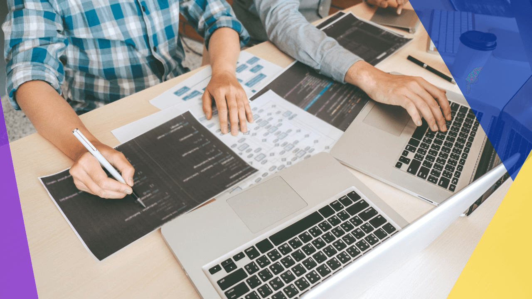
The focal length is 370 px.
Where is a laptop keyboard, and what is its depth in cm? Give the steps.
Position in the image: (442, 149)
Endpoints: (417, 175), (473, 113)
Apparent size = √((473 − 417)² + (175 − 113)²) = 84 px
Physical size ≈ 14.3 cm
Distance from the camera = focal length × physical size ÷ apparent size = 370 × 14.3 ÷ 84 = 63.0 cm
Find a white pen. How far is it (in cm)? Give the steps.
Position in the image: (103, 161)
Endpoints: (74, 130), (145, 207)
Apparent size = √((145 − 74)² + (207 − 130)²) = 105 px
Physical size ≈ 15.3 cm
Distance from the camera = focal length × physical size ÷ apparent size = 370 × 15.3 ÷ 105 = 53.9 cm
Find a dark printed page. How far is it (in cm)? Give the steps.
Position in the image: (157, 182)
Endpoints: (70, 225), (227, 147)
Apparent size = √((227 − 70)² + (225 − 147)²) = 175 px
Physical size ≈ 27.4 cm
Distance from the camera = focal length × physical size ÷ apparent size = 370 × 27.4 ÷ 175 = 57.9 cm
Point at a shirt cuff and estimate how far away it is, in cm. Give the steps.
Position in the image: (28, 76)
Endpoints: (6, 85), (53, 73)
Apparent size = √((53 − 6)² + (85 − 73)²) = 49 px
Physical size ≈ 9.2 cm
Distance from the camera = focal length × physical size ÷ apparent size = 370 × 9.2 ÷ 49 = 69.5 cm
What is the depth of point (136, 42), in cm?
86.4
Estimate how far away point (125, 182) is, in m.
0.553
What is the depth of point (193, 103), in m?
0.733
